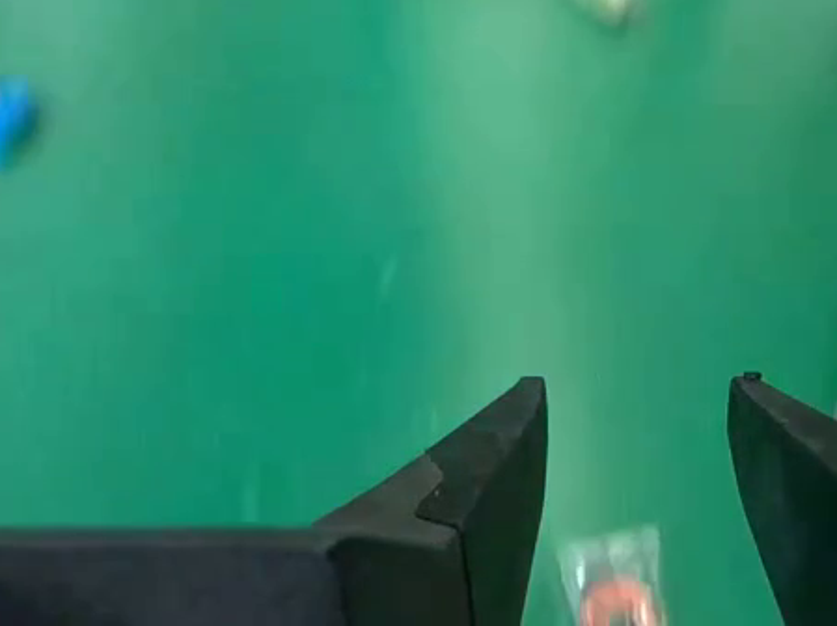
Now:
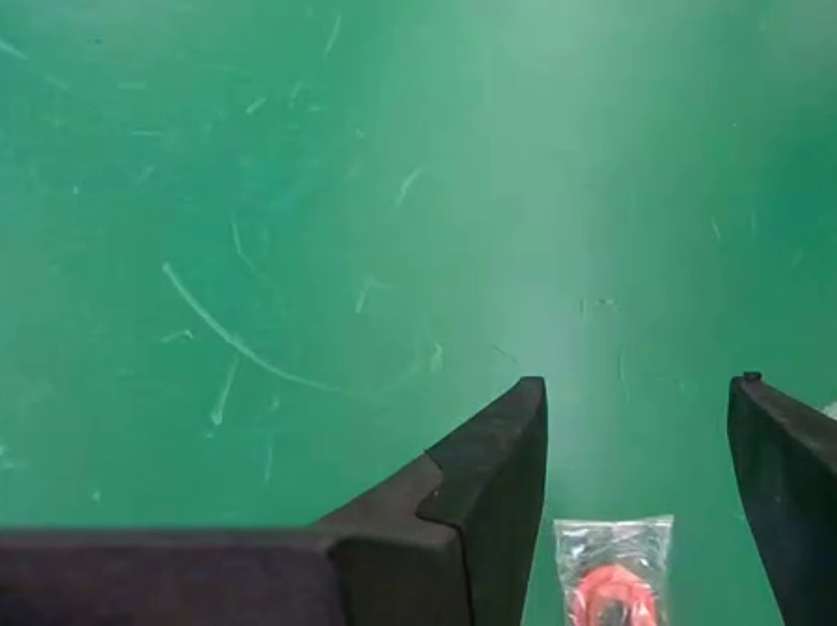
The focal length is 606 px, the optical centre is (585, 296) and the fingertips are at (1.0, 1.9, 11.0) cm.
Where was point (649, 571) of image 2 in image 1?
[645, 580]
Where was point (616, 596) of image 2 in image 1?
[619, 608]
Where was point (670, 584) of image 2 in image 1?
[663, 591]
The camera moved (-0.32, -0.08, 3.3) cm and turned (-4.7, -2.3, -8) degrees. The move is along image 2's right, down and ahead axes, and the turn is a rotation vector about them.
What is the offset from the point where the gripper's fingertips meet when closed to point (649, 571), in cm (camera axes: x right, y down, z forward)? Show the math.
Match in image 1: (645, 580)
Lens distortion: small
With the camera's turn undone = (645, 580) rotated by (4.7, 2.3, 8) degrees = (632, 529)
Shift in y = 529 - 571 = -42 px
Pixels from centre = 529 - 296 = 233 px
Depth = (focal length × move down - pixels from centre × move ahead) / shift = (606 × (-0.08) - 233 × 3.3) / (-42) = (-48.48 - 768.9) / (-42) = -817.38 / (-42) = 19.5 cm
Right of the camera = (x - centre x) × depth / focal length = (649 - 585) × 19.5 / 606 = 2.1 cm
Down from the camera = (y - centre y) × depth / focal length = (571 - 296) × 19.5 / 606 = 8.8 cm
Offset = (right, down, depth) - fingertips = (2.1, 8.8, 19.5) - (1.0, 1.9, 11.0) = (1.1, 6.9, 8.5) cm
If I closed now, would that point be between the fingertips? no
